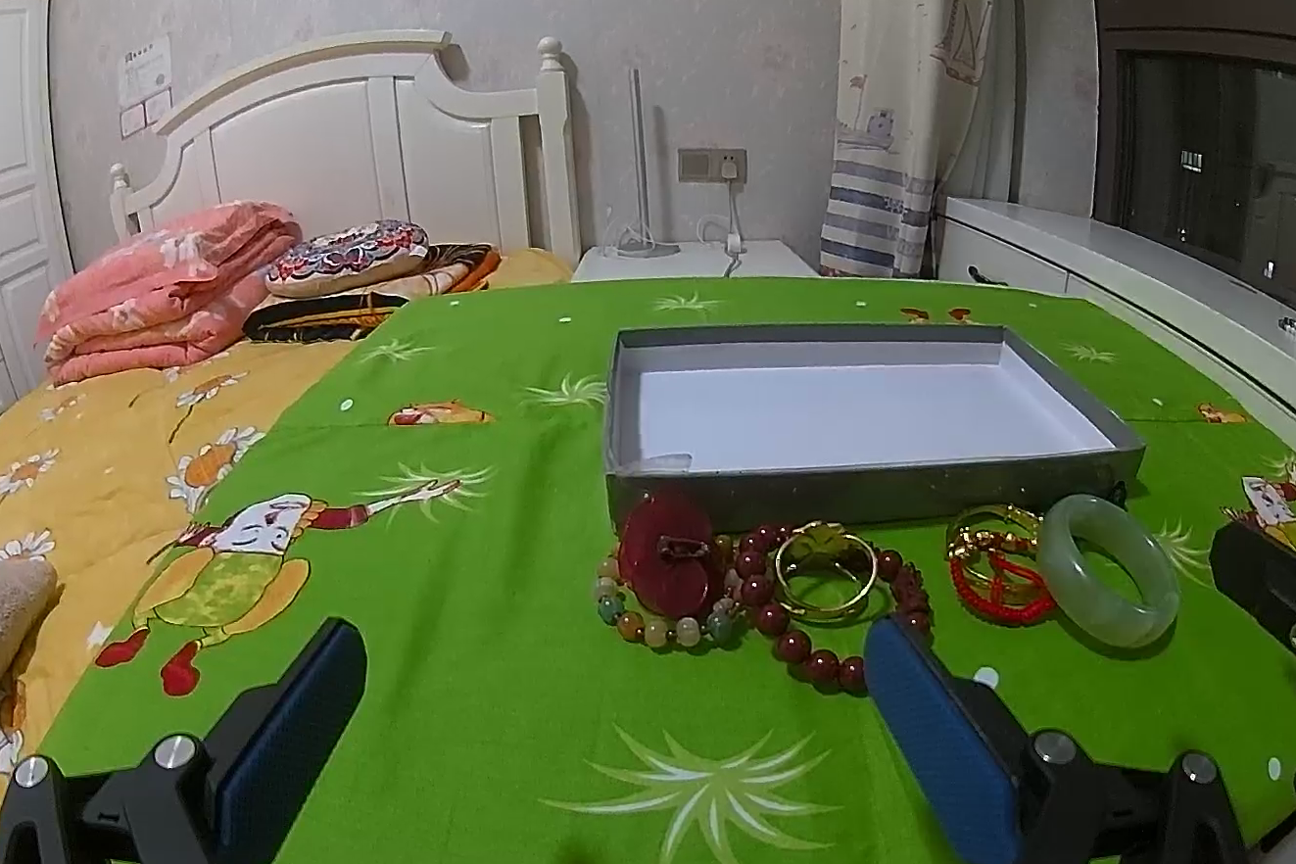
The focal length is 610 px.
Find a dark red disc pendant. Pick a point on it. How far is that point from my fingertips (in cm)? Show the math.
Where the fingertips would meet: pixel (615, 611), depth: about 13.1 cm
Dark red disc pendant: pixel (668, 564), depth: about 21.7 cm
Ahead = object depth - fingertip depth = 21.7 - 13.1 = 8.6 cm
Right of the fingertips: about 1.9 cm
Down from the fingertips: about 0.5 cm
Total distance = sqrt(ahead^2 + right^2 + down^2) = sqrt(8.6^2 + 1.9^2 + 0.5^2) = 8.8 cm
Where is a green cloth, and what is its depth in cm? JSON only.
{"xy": [472, 692], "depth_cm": 19.7}
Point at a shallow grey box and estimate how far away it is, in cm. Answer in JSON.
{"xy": [874, 481], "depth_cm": 24.2}
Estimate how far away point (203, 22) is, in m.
1.145
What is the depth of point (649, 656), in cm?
20.8
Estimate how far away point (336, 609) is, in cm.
23.3
